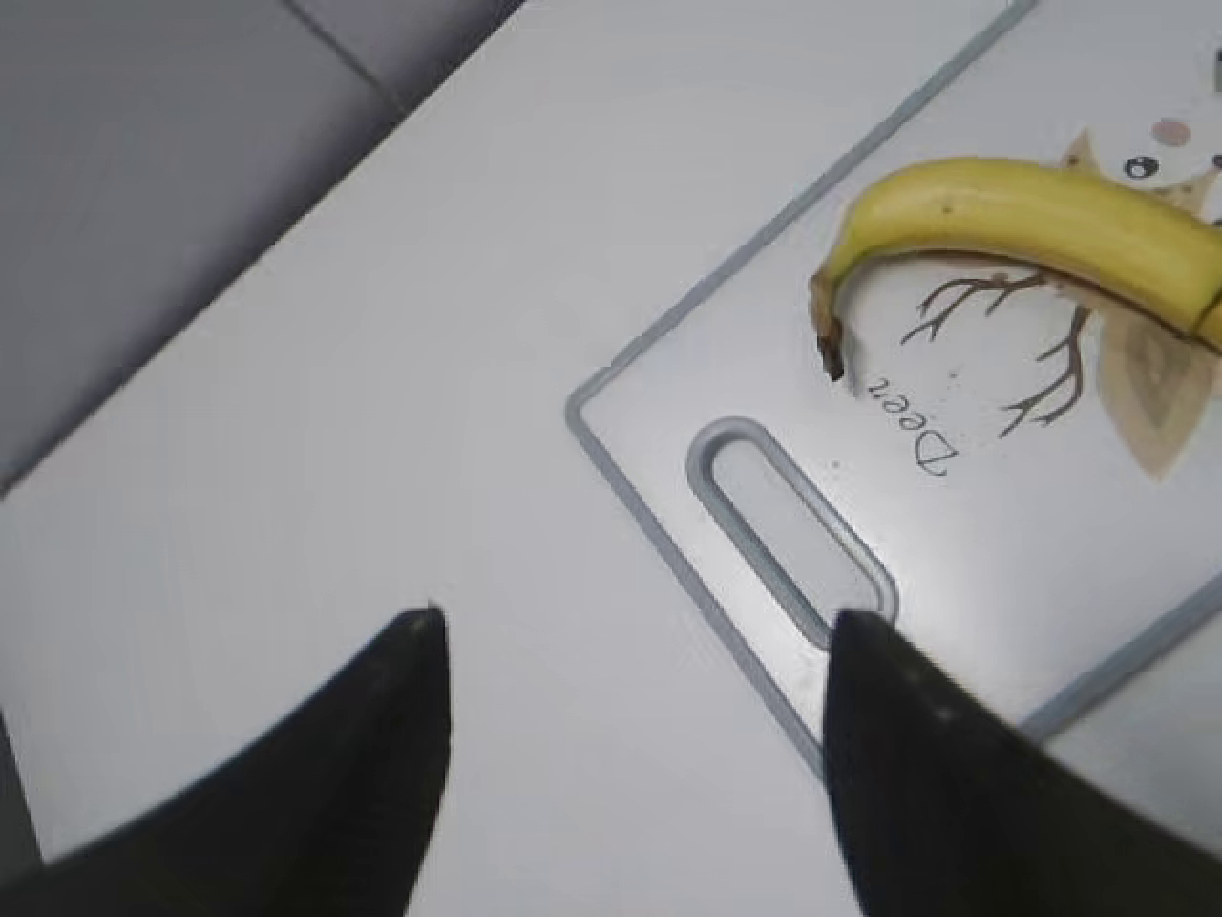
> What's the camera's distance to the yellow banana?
31.9 cm
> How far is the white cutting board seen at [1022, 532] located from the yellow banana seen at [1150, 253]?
10.4 cm
